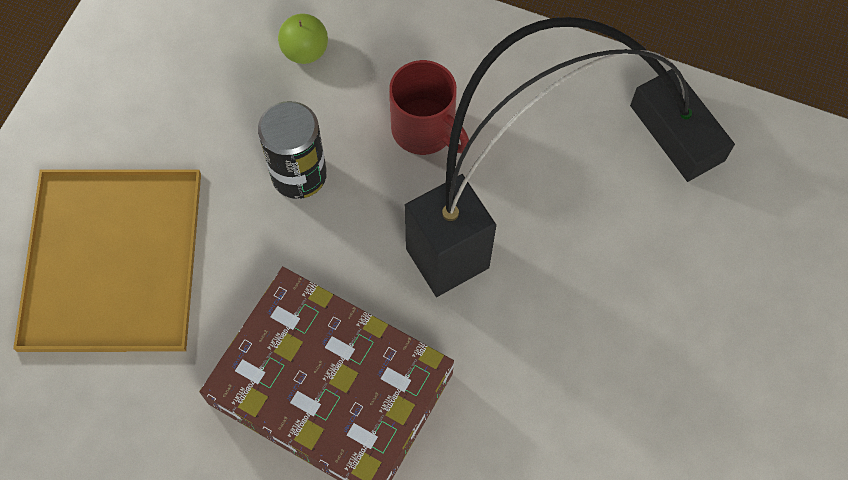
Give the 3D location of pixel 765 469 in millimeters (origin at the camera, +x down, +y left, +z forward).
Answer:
(245, -364, 1157)

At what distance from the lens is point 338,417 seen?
1119 mm

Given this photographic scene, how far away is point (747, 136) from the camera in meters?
1.310

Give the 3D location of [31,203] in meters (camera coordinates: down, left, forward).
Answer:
(-0.043, 0.460, 1.272)

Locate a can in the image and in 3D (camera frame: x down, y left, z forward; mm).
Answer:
(293, 149), at (-97, 140, 1164)

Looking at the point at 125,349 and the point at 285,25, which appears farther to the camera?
the point at 285,25

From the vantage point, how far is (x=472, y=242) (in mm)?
1131

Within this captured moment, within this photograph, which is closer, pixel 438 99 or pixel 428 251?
pixel 428 251

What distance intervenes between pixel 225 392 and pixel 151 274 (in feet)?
0.625

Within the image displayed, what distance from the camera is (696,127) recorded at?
126.0cm

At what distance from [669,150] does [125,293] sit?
25.70 inches

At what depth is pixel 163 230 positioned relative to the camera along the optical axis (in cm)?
125.6

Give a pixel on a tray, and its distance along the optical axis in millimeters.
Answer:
[109,262], 1241 millimeters

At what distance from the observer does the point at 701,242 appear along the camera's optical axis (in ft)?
4.123

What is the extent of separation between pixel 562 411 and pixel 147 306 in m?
0.477

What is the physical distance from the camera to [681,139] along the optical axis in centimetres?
125.4

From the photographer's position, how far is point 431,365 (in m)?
1.141

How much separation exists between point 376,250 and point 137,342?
28.6cm

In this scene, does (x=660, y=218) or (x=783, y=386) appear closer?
(x=783, y=386)
